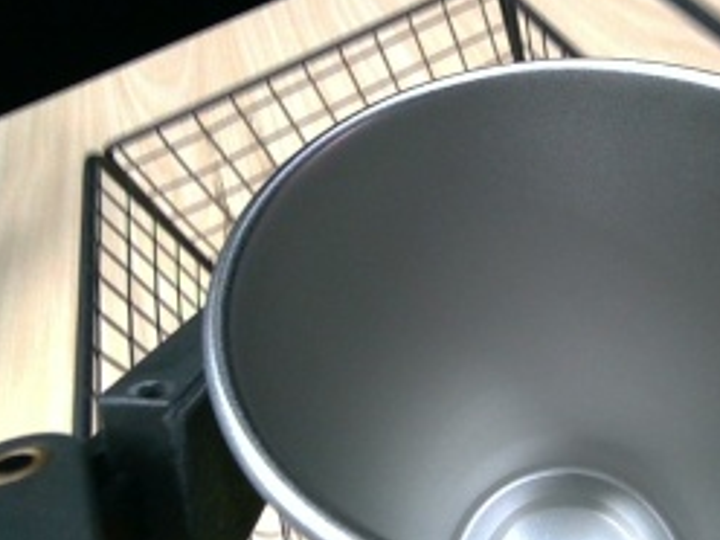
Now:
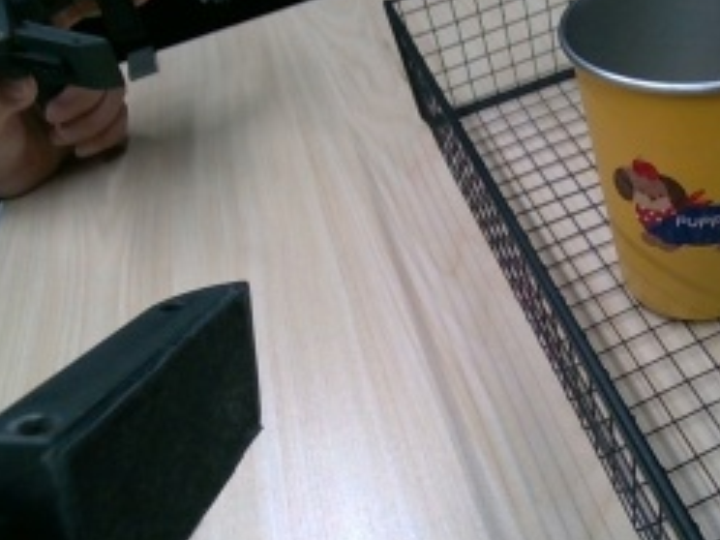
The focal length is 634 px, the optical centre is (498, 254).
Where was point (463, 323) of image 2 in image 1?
out of view
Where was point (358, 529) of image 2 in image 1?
out of view
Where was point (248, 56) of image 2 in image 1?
[38, 154]
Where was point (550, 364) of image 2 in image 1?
out of view
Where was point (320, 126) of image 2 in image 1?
hidden
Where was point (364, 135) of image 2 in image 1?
[148, 297]
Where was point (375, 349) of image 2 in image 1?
out of view
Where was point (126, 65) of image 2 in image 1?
out of view
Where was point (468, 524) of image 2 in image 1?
out of view
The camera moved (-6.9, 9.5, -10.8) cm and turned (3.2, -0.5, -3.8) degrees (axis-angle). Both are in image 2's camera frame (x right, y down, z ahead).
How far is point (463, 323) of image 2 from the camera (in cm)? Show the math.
In image 1: out of view, so can't triangulate
Depth ~ 26.9 cm
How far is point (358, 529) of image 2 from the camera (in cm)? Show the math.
In image 1: out of view, so can't triangulate
Depth ~ 21.7 cm
